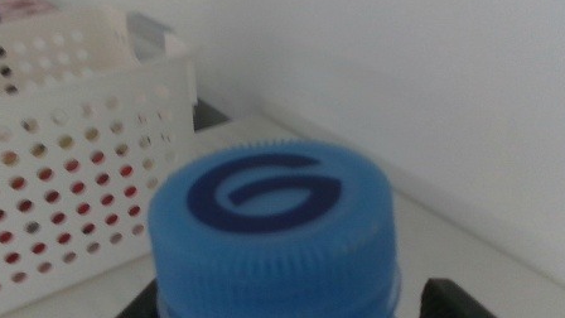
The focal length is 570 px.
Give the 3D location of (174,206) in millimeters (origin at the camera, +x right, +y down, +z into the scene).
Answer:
(-18, 8, 93)

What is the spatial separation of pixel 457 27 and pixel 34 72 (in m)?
0.330

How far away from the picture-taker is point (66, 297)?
0.367 metres

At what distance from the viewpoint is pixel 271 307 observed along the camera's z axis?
0.083 meters

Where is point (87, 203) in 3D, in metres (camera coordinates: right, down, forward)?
(-0.120, 0.028, 0.350)

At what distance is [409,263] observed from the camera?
1.237 ft

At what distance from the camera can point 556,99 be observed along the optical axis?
321 mm

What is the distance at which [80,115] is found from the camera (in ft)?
1.059

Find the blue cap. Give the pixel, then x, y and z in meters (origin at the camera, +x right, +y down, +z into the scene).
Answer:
(273, 245), at (-0.001, 0.013, 0.089)

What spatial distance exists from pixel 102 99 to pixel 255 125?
0.265m

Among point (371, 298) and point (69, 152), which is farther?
point (69, 152)

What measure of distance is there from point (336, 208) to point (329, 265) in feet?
0.204

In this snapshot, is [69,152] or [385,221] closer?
[385,221]

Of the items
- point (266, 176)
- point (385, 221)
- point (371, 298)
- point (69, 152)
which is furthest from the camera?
point (69, 152)

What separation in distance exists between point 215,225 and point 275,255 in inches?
0.42

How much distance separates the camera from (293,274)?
85mm

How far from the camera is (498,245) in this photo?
0.392 meters

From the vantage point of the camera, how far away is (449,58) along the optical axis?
376mm
